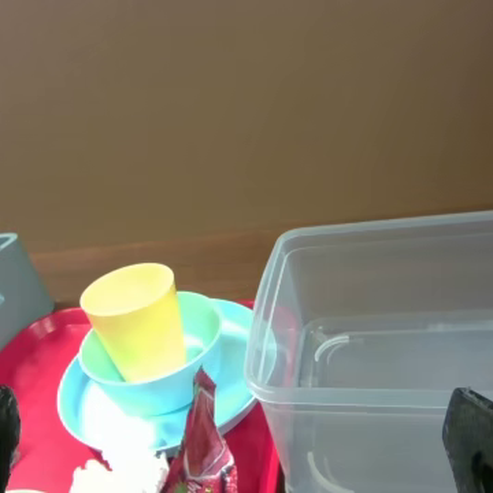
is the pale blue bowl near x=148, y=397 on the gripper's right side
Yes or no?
No.
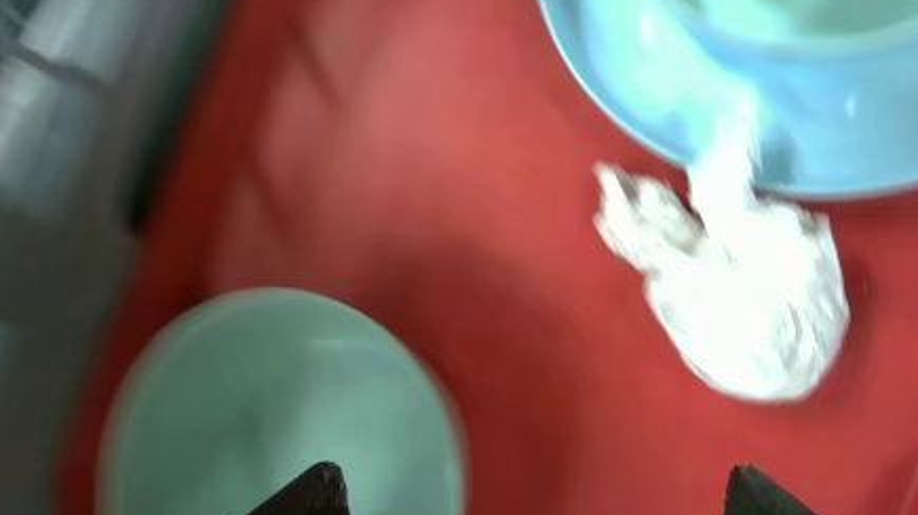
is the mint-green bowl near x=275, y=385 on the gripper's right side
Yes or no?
No.
